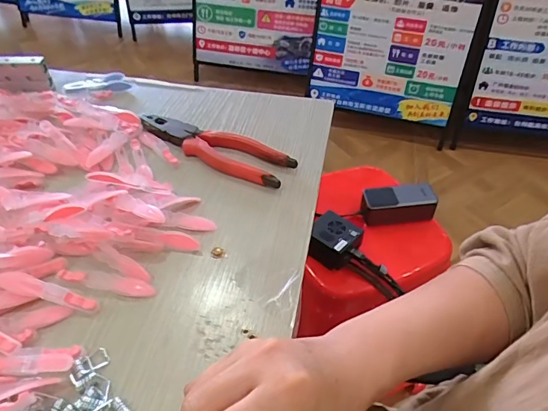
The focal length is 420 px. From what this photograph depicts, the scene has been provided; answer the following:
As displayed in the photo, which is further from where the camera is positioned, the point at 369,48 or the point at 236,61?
the point at 236,61

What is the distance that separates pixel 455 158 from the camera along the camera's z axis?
63.74 inches

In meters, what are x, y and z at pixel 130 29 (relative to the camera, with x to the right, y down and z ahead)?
(-0.786, -0.965, 2.342)

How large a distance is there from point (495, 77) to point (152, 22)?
1.766 meters

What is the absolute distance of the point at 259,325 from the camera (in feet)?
1.004

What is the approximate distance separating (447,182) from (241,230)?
1.286 m

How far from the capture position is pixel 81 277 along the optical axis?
12.99 inches

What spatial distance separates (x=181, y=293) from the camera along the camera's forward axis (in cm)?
32.6

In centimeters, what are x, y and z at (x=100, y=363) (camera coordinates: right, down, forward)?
(-11.8, 10.7, 28.7)

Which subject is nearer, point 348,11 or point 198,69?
point 348,11

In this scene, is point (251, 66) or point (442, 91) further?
point (251, 66)

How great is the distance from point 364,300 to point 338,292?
42 millimetres

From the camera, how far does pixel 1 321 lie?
0.302 m

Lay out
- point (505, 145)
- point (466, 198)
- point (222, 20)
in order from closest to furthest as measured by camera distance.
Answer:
point (466, 198) < point (505, 145) < point (222, 20)

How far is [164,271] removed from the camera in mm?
339

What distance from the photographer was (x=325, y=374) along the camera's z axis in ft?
0.702

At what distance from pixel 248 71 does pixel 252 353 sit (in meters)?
1.829

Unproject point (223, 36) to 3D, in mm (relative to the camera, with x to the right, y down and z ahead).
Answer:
(-220, -744, 1862)

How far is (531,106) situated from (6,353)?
1.749m

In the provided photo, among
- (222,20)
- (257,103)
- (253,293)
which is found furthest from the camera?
(222,20)

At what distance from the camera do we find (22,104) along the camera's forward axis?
0.486 meters

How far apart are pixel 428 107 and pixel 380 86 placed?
0.195 metres

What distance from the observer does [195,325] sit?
0.307m
